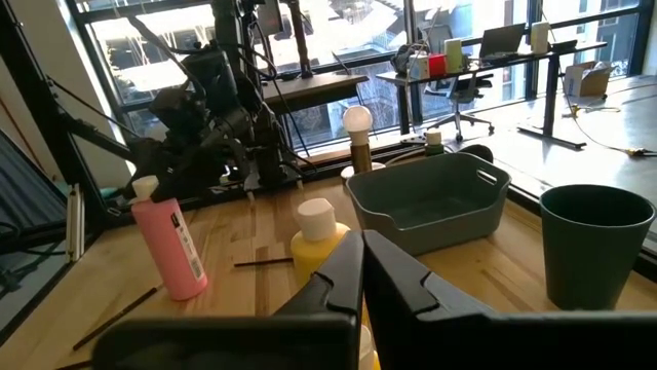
If the pink bottle @ (158, 216) were knocked directly away from the small yellow bottle @ (315, 241), would it slide toward the right or left edge of the picture? Format: JSON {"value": "left"}
Which edge of the image, right or left, should be trimmed inward to remove the small yellow bottle @ (315, 241) while keeping the pink bottle @ (158, 216)? Format: JSON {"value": "right"}
If a flash went off at the camera, which object would its light reach last, the small yellow bottle @ (315, 241) or the pink bottle @ (158, 216)? Format: JSON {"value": "the pink bottle"}
